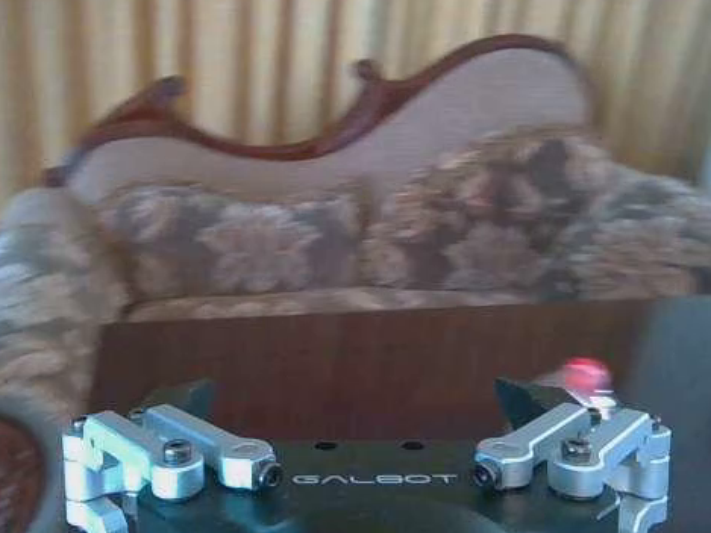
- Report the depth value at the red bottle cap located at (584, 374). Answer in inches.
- 20.3 in
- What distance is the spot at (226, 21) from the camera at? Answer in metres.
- 1.994 m
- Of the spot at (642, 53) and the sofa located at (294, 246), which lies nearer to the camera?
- The sofa located at (294, 246)
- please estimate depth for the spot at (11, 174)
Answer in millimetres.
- 1997 mm
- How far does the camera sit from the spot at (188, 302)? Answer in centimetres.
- 143.5 cm
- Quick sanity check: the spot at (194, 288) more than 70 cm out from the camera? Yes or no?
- Yes
